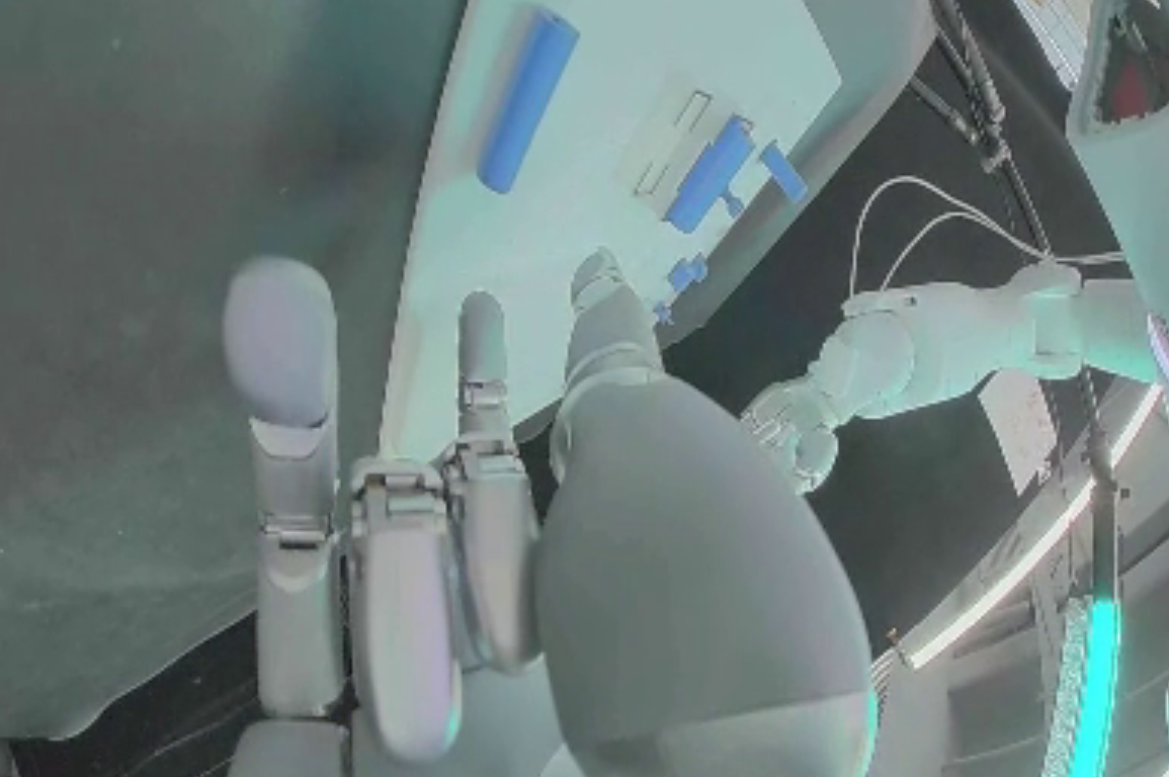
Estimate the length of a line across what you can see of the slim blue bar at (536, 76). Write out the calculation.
True span: about 4.9 cm
Edges: (494, 188), (559, 15)
Span in pixels = sqrt((559 - 494)^2 + (188 - 15)^2) = 185 px
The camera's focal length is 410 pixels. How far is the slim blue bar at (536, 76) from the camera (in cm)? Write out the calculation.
Distance from the camera = focal length * true span / span in pixels = 410 * 4.9 / 185 = 10.9 cm
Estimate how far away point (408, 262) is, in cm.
15.4
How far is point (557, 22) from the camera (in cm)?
9.8
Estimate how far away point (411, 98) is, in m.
0.10
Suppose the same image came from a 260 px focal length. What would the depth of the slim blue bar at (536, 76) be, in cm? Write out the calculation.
Distance from the camera = focal length * true span / span in pixels = 260 * 4.9 / 185 = 6.9 cm
